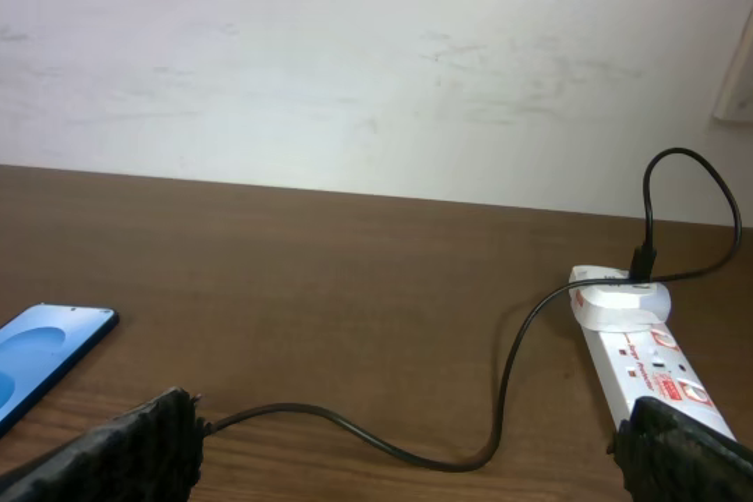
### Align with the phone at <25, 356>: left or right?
Left

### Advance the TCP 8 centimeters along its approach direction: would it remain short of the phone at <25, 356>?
Yes

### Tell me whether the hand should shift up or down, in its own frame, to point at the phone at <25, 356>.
Down

